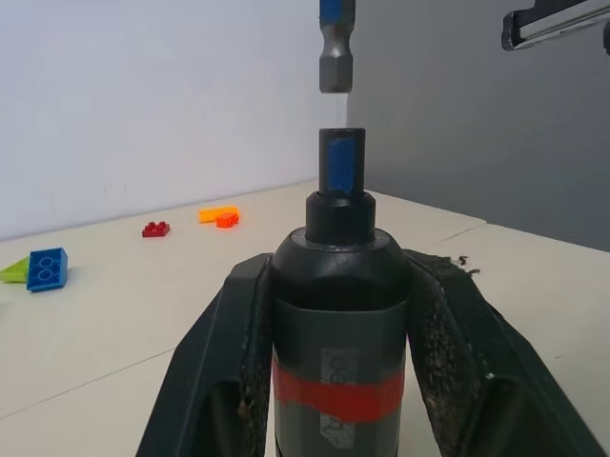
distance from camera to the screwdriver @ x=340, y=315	8 cm
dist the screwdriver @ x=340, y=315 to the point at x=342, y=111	86 cm
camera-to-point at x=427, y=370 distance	8 cm
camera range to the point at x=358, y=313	8 cm
